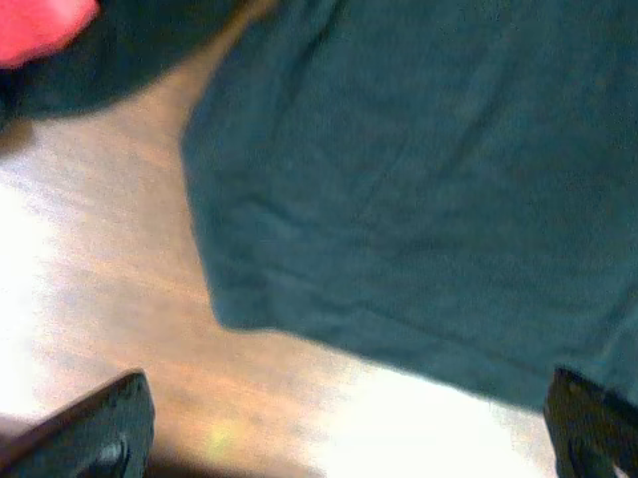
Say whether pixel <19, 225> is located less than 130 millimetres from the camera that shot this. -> No.
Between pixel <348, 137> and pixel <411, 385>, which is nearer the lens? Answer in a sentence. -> Out of pixel <411, 385> and pixel <348, 137>, closest to the camera is pixel <348, 137>.
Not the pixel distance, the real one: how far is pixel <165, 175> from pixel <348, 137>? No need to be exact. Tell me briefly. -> Pixel <165, 175> and pixel <348, 137> are 105 millimetres apart.
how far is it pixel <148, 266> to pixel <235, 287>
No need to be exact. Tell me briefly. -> Pixel <148, 266> and pixel <235, 287> sit about 53 millimetres from each other.
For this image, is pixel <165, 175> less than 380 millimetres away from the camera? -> Yes.
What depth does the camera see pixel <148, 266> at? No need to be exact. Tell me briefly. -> By my estimate, pixel <148, 266> is 265 millimetres from the camera.
